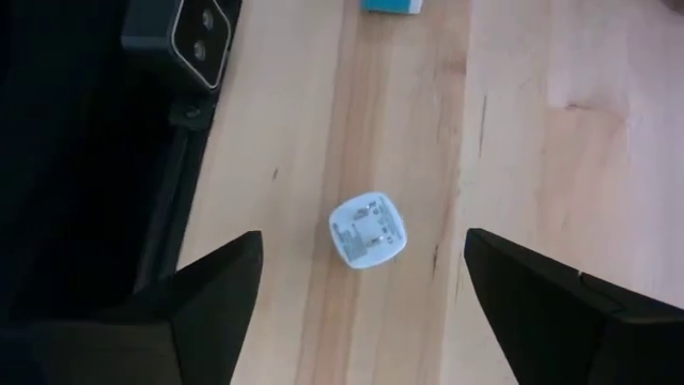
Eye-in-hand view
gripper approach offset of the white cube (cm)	3.7
